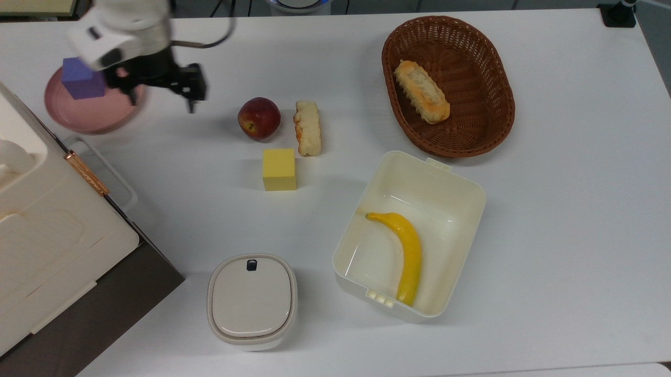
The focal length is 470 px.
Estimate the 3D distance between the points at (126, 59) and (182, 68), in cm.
8.5
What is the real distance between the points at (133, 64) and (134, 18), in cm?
9.5
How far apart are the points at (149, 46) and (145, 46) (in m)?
0.005
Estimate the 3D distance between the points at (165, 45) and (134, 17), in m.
0.082
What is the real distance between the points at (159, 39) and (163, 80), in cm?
10.3
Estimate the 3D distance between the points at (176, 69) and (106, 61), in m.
0.118
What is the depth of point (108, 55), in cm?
58.1
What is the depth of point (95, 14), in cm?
58.3
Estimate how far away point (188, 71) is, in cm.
69.5
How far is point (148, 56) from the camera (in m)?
0.626
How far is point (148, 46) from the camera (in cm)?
60.2
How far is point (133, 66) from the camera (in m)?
0.642
